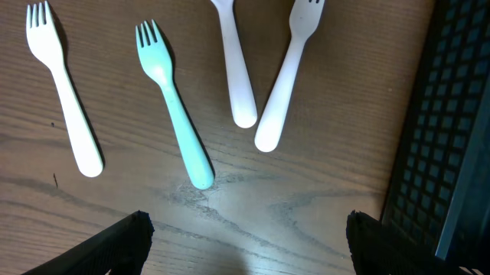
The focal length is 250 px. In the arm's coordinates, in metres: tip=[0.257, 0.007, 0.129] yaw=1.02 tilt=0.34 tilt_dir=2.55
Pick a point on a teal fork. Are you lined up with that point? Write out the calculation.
Teal fork: pixel (155, 60)
Where the gripper would land: (243, 156)
Offset right in the image ≈ -0.077 m
Offset up in the image ≈ 0.085 m
Image right, in the arm's axes = (cos(yaw), sin(yaw)) = (cos(1.02), sin(1.02)) = (0.523, 0.852)
Image up, in the arm's axes = (-sin(yaw), cos(yaw)) = (-0.852, 0.523)
Move = offset right × image right + offset up × image up = -0.077 × (0.523, 0.852) + 0.085 × (-0.852, 0.523) = (-0.113, -0.021) m
Target = tip + move = (0.257, 0.007) + (-0.113, -0.021) = (0.144, -0.014) m
Distance to move = √((-0.113)² + (-0.021)²) = 0.115 m
Lined up (within 0.02 m)? 0.115 ≥ 0.02, so no
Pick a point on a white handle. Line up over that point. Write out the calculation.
White handle: pixel (269, 130)
Where the gripper would land: (243, 156)
Offset right in the image ≈ 0.023 m
Offset up in the image ≈ 0.026 m
Image right, in the arm's axes = (cos(yaw), sin(yaw)) = (cos(1.02), sin(1.02)) = (0.523, 0.852)
Image up, in the arm's axes = (-sin(yaw), cos(yaw)) = (-0.852, 0.523)
Move = offset right × image right + offset up × image up = 0.023 × (0.523, 0.852) + 0.026 × (-0.852, 0.523) = (-0.010, 0.033) m
Target = tip + move = (0.257, 0.007) + (-0.010, 0.033) = (0.247, 0.040) m
Distance to move = √((-0.010)² + 0.033²) = 0.034 m
Already lined up (within 0.02 m)? 0.034 ≥ 0.02, so no
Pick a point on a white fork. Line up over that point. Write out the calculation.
White fork: pixel (43, 40)
Where the gripper would land: (243, 156)
Offset right in the image ≈ -0.174 m
Offset up in the image ≈ 0.102 m
Image right, in the arm's axes = (cos(yaw), sin(yaw)) = (cos(1.02), sin(1.02)) = (0.523, 0.852)
Image up, in the arm's axes = (-sin(yaw), cos(yaw)) = (-0.852, 0.523)
Move = offset right × image right + offset up × image up = -0.174 × (0.523, 0.852) + 0.102 × (-0.852, 0.523) = (-0.178, -0.095) m
Target = tip + move = (0.257, 0.007) + (-0.178, -0.095) = (0.079, -0.088) m
Distance to move = √((-0.178)² + (-0.095)²) = 0.202 m
Already lined up (within 0.02 m)? 0.202 ≥ 0.02, so no
